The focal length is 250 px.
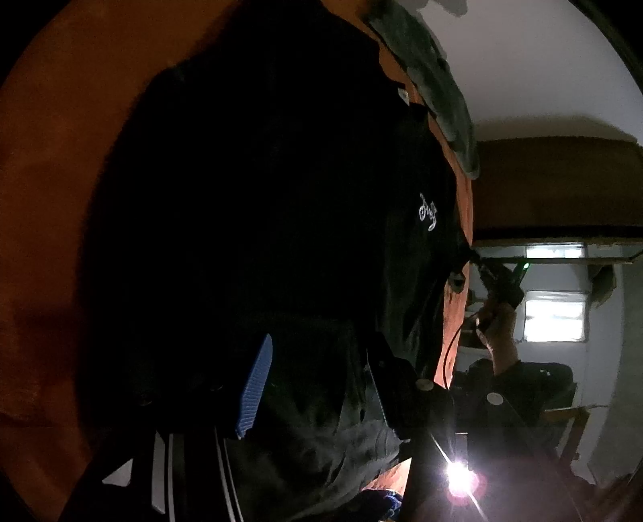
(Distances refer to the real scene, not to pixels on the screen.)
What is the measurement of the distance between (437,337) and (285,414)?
34.9 centimetres

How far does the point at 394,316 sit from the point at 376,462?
0.846 feet

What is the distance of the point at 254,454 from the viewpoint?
0.145 m

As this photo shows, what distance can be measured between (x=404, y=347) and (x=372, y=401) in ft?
0.303

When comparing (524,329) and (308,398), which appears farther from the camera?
(524,329)

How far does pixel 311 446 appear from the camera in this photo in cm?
19.1

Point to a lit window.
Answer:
[555,321]

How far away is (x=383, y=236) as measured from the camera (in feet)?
0.843

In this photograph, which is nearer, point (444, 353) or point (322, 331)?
point (322, 331)

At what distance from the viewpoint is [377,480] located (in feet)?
1.130

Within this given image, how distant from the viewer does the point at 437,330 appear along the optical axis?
16.29 inches

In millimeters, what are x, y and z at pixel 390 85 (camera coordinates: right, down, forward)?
(95, -249, 253)

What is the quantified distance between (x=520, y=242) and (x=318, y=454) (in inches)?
44.20

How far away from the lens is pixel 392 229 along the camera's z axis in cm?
27.0

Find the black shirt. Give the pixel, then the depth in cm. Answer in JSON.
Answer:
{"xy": [261, 201], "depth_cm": 14.6}

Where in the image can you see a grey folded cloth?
(434, 80)

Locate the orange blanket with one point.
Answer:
(40, 201)

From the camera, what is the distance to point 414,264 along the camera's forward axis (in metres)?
0.327

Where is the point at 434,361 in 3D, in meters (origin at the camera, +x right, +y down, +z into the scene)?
(0.225, 0.176, 0.425)

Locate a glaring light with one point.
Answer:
(458, 480)

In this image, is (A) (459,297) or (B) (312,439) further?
(A) (459,297)

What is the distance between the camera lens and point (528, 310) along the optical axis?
1.975m
